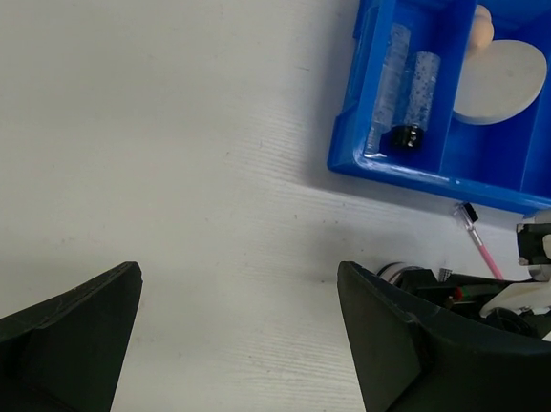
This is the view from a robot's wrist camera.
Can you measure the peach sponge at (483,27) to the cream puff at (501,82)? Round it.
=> 0.05m
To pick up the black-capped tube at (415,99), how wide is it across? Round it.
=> 0.03m
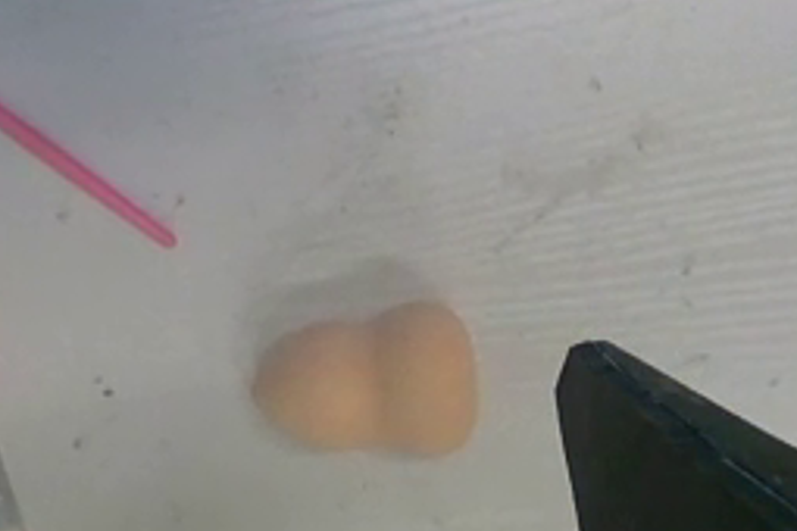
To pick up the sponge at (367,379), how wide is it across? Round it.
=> 0.03m
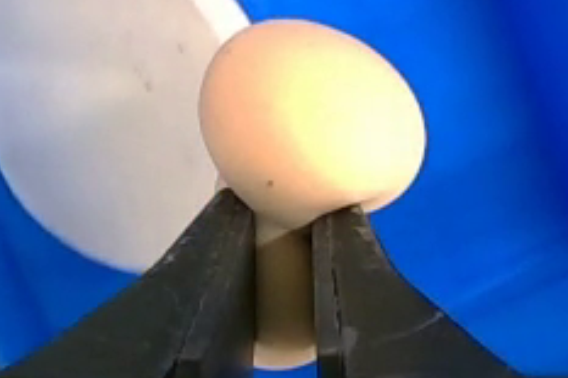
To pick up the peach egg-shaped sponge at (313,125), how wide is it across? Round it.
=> 0.03m
